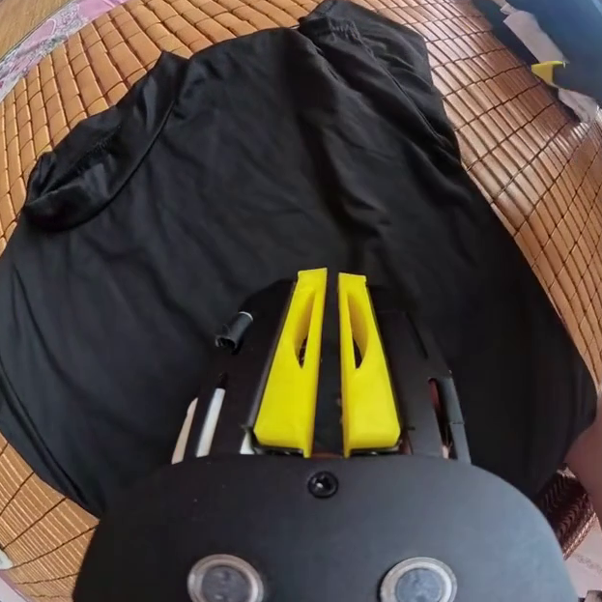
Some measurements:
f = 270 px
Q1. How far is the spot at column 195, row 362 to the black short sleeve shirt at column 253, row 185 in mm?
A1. Approximately 144 mm

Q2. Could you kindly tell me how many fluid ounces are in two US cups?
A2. There are 16 US fluid ounces in two US cups.

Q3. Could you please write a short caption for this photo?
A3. A gripper with yellow fingers hovers above a black garment spread out on a tan mat made of small tiles.

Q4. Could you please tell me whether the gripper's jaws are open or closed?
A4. The gripper's yellow jaws are nearly closed, with a narrow gap left between them.

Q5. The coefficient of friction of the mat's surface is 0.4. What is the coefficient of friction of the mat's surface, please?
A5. 0.4

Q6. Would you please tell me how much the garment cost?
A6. Can't tell from the photo.

